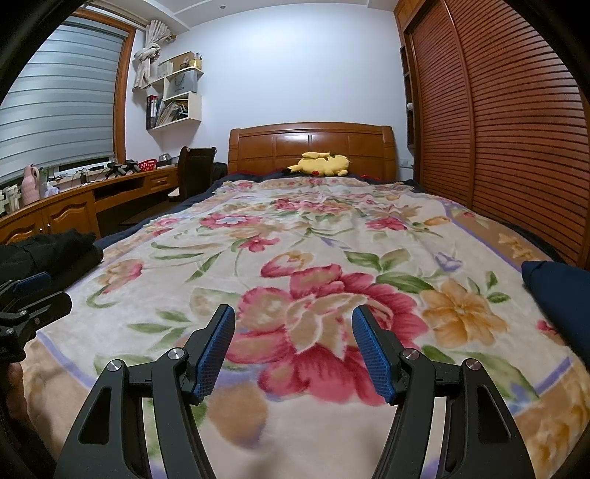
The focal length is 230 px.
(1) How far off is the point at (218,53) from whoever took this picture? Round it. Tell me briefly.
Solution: 1.7 m or so.
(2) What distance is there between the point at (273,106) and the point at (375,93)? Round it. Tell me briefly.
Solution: Around 0.9 m, point to point.
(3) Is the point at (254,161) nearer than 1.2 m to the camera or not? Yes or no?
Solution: No
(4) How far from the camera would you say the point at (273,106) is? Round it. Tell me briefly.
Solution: Maybe 1.8 m.
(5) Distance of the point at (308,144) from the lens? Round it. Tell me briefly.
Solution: 1.8 m or so.
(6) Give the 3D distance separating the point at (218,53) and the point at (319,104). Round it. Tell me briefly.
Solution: Estimated: 1.3 m.
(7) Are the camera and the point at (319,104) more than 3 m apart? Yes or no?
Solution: No
